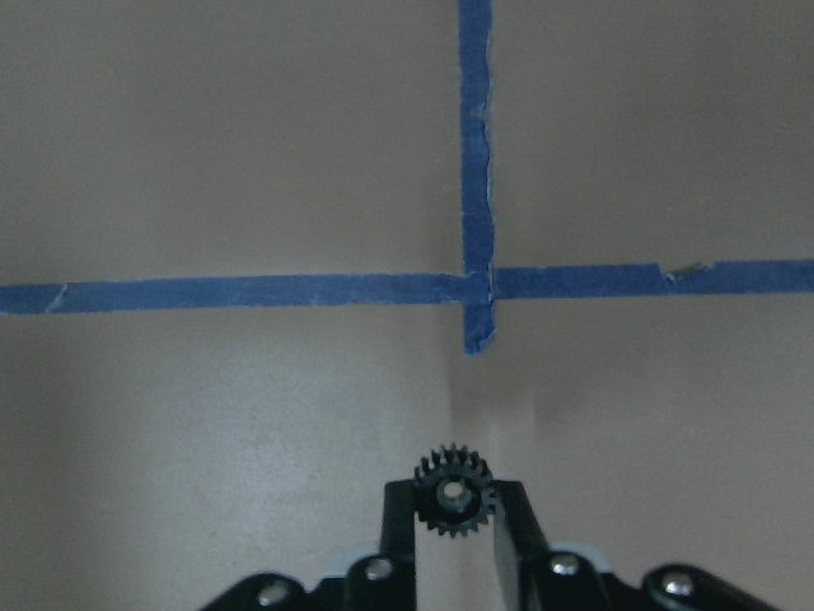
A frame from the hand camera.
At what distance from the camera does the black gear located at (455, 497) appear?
Around 15.3 centimeters.

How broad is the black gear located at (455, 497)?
Around 1.9 centimeters.

